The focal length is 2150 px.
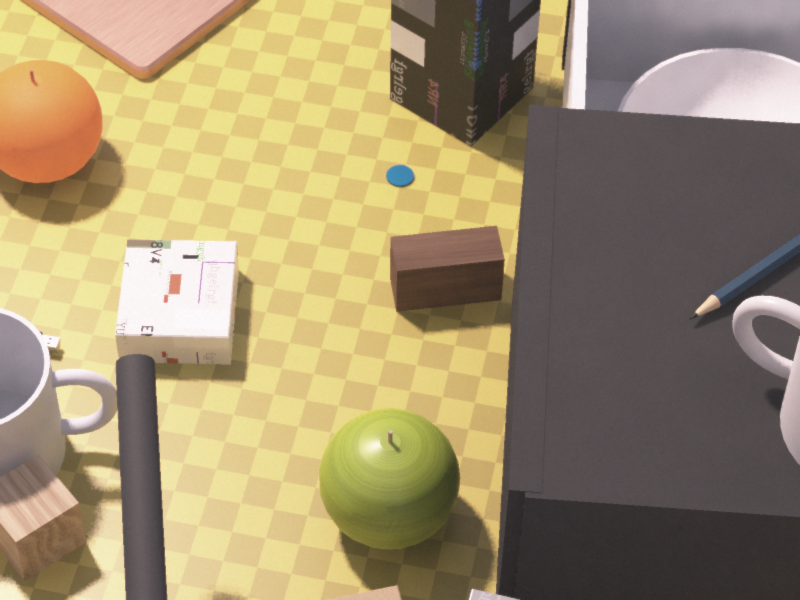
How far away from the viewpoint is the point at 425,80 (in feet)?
4.827

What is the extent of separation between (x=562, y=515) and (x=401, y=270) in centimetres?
30.7

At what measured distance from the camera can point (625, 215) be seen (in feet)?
3.953

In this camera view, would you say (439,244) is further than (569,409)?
Yes

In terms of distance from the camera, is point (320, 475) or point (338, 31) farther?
point (338, 31)

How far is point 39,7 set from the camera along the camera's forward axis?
1556 mm

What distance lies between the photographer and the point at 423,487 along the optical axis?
1235 mm

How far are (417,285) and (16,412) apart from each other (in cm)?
28.1

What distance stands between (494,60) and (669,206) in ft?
0.894

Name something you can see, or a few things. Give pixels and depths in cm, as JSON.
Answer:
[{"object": "mug", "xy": [43, 409], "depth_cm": 126.1}, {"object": "box", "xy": [178, 301], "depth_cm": 136.2}]

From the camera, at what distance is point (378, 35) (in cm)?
155.3

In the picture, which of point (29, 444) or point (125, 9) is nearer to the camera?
point (29, 444)

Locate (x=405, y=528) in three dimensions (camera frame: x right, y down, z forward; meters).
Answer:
(0.003, 0.132, 1.239)

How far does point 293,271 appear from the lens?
1416 millimetres

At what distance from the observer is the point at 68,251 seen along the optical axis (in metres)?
1.424

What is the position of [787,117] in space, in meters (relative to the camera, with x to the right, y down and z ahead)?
(0.262, -0.123, 1.453)

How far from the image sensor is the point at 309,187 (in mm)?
1462

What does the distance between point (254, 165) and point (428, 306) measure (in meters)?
0.171
